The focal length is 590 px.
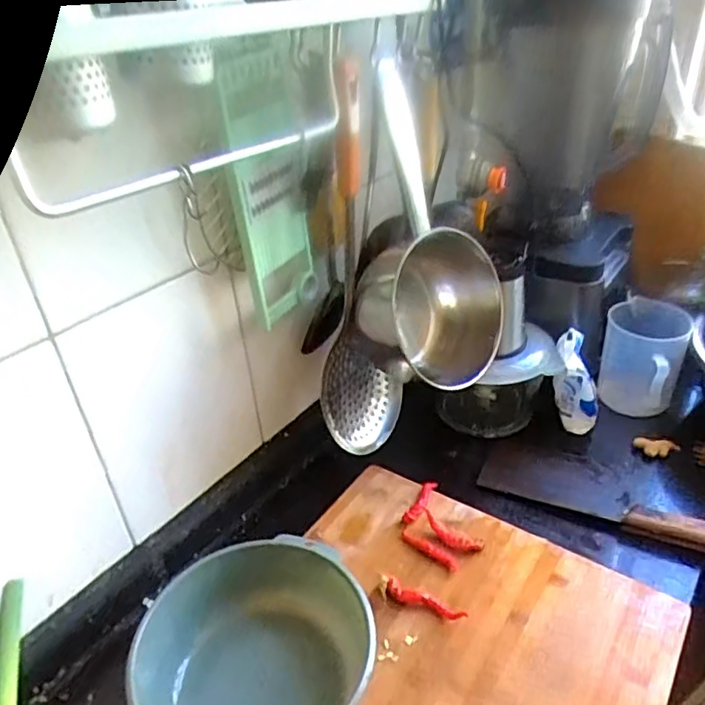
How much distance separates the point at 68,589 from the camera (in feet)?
1.941

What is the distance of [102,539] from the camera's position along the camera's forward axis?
0.608m

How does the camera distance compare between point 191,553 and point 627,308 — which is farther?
point 627,308

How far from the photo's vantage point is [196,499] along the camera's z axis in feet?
2.323

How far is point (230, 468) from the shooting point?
744mm

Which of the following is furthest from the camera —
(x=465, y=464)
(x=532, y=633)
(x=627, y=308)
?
(x=627, y=308)

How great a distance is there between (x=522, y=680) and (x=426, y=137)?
1.967ft

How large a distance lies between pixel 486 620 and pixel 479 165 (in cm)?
53.2

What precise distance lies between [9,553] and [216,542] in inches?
9.45

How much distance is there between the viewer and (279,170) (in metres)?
0.605

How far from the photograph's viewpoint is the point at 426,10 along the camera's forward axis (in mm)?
634

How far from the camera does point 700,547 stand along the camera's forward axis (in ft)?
2.170

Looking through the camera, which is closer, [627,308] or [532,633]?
[532,633]

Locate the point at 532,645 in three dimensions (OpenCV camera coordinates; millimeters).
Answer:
(175, 286, 575)

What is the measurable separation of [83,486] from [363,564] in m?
0.308

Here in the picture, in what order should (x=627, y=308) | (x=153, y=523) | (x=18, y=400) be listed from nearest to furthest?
(x=18, y=400) < (x=153, y=523) < (x=627, y=308)

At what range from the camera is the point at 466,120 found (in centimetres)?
78.2

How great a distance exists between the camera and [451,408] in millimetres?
865

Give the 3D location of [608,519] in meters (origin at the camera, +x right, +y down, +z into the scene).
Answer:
(0.306, 0.200, 0.706)

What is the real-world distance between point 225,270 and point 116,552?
0.320 metres

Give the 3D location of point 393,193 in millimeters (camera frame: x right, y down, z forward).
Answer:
(47, -183, 682)

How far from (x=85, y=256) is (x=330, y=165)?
0.824 feet

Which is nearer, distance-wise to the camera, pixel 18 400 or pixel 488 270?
pixel 18 400
